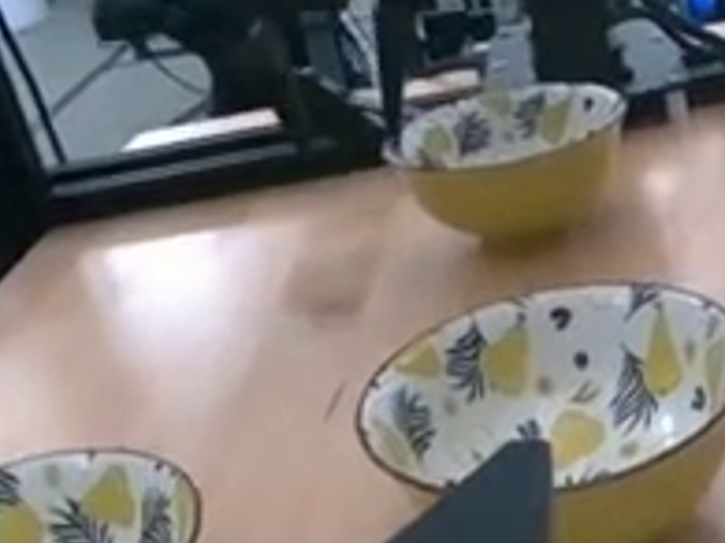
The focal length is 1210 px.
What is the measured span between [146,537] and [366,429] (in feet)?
0.255

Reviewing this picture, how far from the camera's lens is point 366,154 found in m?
0.780

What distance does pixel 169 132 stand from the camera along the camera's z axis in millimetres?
891

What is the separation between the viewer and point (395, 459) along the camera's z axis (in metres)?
0.368

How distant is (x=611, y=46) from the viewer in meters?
0.717

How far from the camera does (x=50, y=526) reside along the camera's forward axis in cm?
39.4

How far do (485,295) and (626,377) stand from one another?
0.164 meters

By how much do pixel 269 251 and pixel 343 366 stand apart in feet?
0.568

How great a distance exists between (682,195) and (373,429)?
0.309 metres

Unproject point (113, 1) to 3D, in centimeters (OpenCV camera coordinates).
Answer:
(-10.2, -11.3, 54.3)

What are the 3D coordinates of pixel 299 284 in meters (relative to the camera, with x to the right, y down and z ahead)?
(-0.029, 0.007, 0.639)

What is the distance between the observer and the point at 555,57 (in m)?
0.724

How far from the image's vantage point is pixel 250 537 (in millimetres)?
432

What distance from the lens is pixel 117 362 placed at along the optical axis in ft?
2.004

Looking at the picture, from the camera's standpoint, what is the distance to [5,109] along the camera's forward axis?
0.841 m

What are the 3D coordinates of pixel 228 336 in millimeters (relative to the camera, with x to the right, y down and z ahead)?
(-61, 32, 603)
